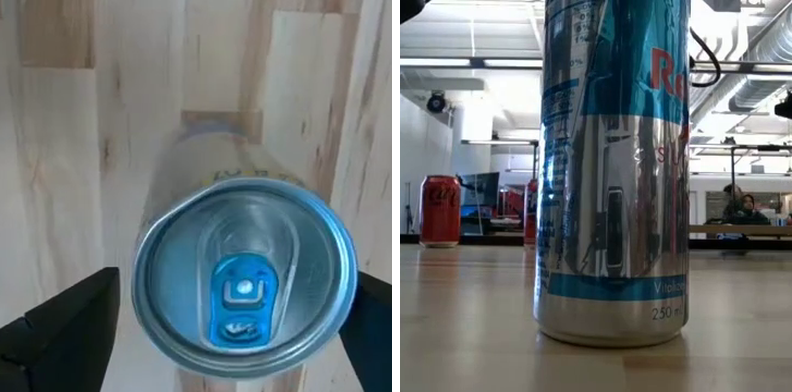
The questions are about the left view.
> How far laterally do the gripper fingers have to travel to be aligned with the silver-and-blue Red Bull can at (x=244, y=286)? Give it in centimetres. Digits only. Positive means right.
0.2
